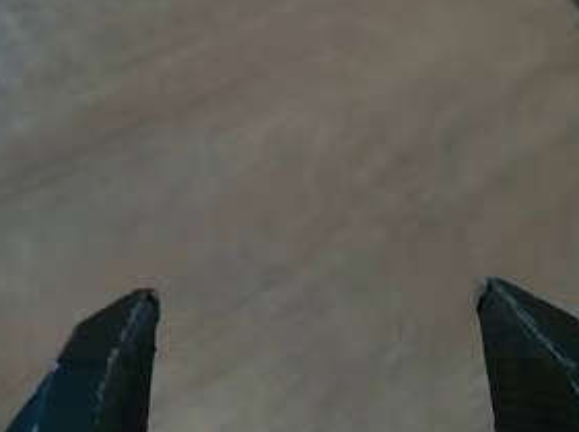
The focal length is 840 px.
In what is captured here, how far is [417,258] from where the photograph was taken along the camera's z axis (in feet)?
0.698

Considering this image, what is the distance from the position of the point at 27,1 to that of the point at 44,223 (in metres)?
0.096

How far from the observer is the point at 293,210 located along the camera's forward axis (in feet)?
0.725

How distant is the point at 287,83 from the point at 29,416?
18.4cm

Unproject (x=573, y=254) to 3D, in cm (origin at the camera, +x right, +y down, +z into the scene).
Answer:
(7.1, 0.9, 21.5)

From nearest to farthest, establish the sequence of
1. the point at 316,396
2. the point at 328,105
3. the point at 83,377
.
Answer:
the point at 83,377 < the point at 316,396 < the point at 328,105

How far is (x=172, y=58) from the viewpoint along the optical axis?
257 mm

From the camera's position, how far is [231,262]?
21.0 centimetres

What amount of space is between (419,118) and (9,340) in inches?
5.00

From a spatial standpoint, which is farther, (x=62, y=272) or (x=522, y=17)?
(x=522, y=17)

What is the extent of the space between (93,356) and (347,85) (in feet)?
0.584

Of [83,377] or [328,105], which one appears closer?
[83,377]

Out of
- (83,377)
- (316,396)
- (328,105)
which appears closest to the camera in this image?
(83,377)

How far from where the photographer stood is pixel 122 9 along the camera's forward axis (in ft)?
0.890

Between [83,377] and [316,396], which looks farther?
[316,396]

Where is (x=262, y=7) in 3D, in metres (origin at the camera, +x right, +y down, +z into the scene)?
(-0.009, -0.068, 0.273)

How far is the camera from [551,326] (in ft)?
0.309

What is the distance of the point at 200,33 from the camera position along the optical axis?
26.4 cm

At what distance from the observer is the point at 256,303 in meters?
0.203

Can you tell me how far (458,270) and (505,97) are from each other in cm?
6.5

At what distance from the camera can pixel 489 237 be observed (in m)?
0.217

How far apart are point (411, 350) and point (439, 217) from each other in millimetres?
41

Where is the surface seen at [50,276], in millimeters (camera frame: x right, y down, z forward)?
(-59, 15, 206)
